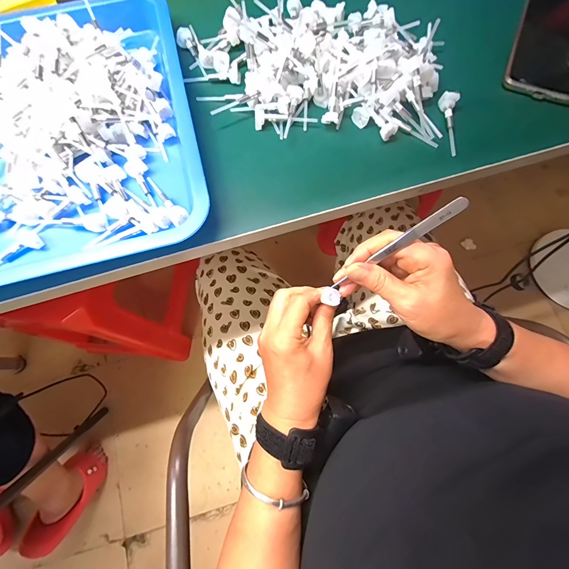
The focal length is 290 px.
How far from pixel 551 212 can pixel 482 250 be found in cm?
28.8

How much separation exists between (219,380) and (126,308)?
2.099 ft

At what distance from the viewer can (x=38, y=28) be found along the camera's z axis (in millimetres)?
276

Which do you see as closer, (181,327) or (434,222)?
(434,222)

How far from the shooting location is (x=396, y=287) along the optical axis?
24.1 centimetres

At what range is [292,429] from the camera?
25.0 cm

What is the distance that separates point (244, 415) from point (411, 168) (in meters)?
0.394

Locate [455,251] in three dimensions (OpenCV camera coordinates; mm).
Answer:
(618, -121, 1033)

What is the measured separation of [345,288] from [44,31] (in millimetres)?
381

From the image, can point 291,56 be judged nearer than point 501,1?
Yes

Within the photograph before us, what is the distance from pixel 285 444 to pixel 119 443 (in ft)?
2.990

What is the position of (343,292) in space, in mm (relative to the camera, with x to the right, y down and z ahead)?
(57, 8, 278)

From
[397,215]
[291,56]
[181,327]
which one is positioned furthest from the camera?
[181,327]

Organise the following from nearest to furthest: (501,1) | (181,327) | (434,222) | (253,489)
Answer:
(434,222) < (253,489) < (501,1) < (181,327)

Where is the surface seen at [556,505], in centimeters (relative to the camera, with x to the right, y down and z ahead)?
(16.7, 13.6, 17.6)

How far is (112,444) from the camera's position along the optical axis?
899 mm

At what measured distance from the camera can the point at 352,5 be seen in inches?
14.84

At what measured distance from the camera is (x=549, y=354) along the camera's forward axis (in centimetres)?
27.4

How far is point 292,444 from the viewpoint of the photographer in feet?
0.805

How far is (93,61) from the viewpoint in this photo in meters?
0.288

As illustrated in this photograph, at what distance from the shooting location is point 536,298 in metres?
0.958

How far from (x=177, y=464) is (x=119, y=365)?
753 mm

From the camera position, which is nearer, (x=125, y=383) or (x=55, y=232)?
(x=55, y=232)
